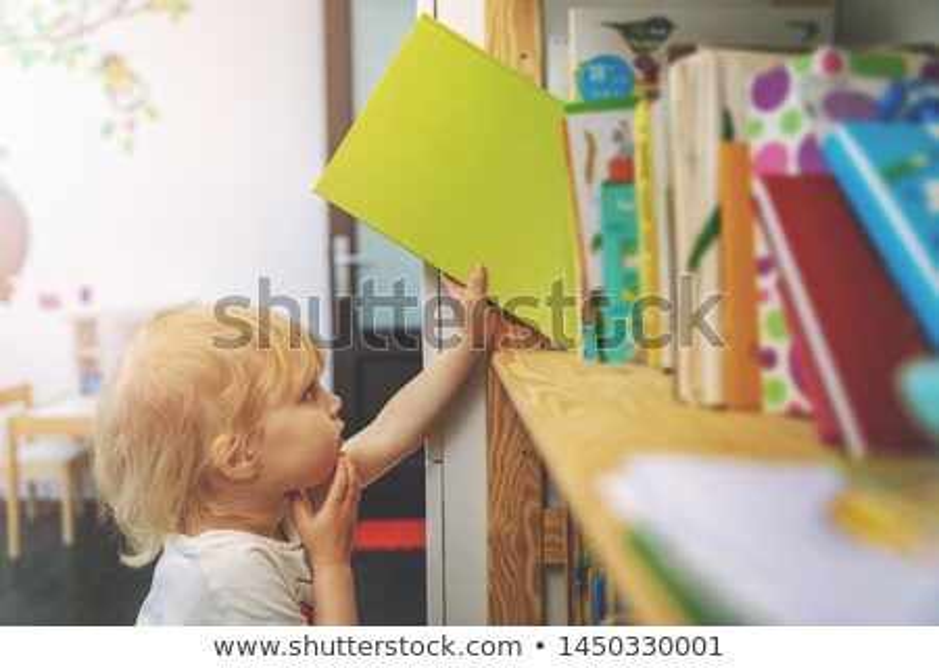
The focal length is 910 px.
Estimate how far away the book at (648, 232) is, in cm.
70.2
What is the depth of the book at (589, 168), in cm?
79.6
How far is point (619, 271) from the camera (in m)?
0.771
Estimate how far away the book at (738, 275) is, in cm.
57.4
